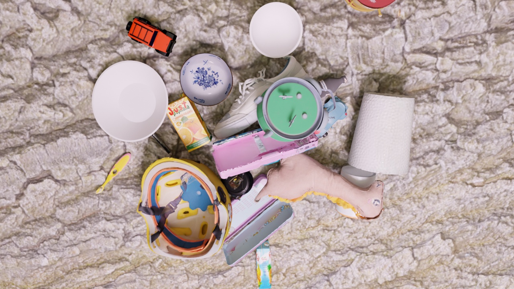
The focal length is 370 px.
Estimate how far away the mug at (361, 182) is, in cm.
87.9
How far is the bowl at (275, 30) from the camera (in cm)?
78.1
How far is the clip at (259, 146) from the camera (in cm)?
86.8
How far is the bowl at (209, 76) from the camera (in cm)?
80.7
